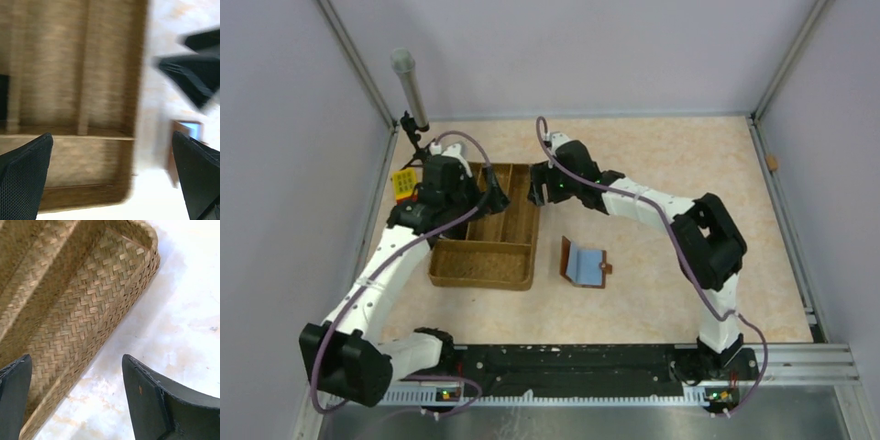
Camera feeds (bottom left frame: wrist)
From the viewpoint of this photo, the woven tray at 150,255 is 7 inches away.
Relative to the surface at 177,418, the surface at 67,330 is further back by 7 inches.
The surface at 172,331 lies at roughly 9 inches from the camera.
